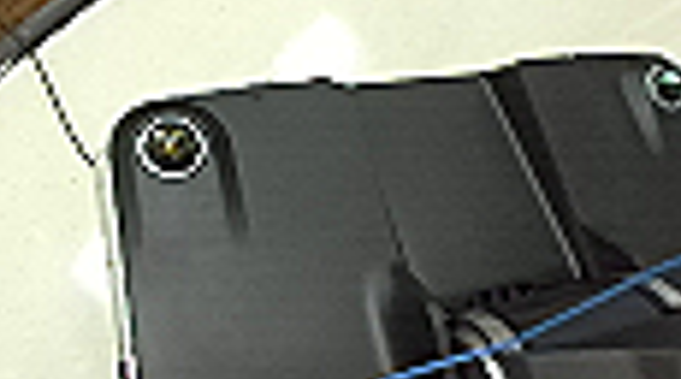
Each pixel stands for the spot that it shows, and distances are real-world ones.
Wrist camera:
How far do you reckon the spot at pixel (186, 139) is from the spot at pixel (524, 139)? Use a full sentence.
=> The distance separating the spot at pixel (186, 139) and the spot at pixel (524, 139) is roughly 34.2 centimeters.
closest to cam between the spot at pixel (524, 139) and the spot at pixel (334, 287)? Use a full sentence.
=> In the depth comparison of the spot at pixel (524, 139) and the spot at pixel (334, 287), the closer one is the spot at pixel (334, 287).
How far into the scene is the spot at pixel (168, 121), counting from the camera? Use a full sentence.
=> The camera depth at the spot at pixel (168, 121) is 43.9 centimeters.
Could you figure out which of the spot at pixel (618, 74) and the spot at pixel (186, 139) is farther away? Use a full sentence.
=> In terms of distance to the camera, between the spot at pixel (618, 74) and the spot at pixel (186, 139) the larger belongs to the spot at pixel (618, 74).
